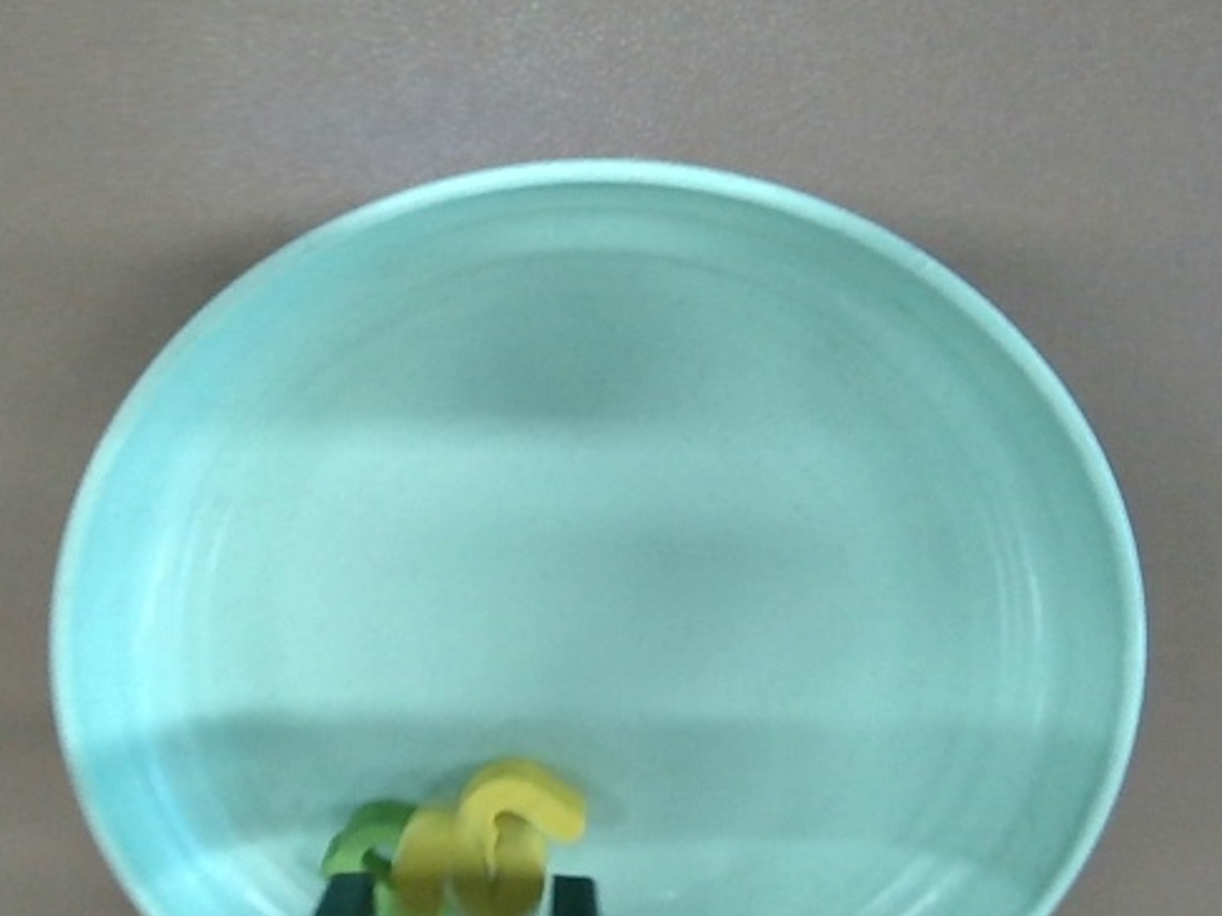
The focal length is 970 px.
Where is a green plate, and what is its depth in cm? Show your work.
Location: (603, 480)
Edge pixels: (66, 527), (1145, 652)
Size in the image = √((1145 − 66)² + (652 − 527)²) = 1086 px
Actual size ≈ 18.6 cm
Depth = focal length × actual size ÷ size in the image = 970 × 18.6 ÷ 1086 = 16.6 cm
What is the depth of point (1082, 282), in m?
0.168
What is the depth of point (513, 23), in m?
0.158
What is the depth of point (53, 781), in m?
0.218
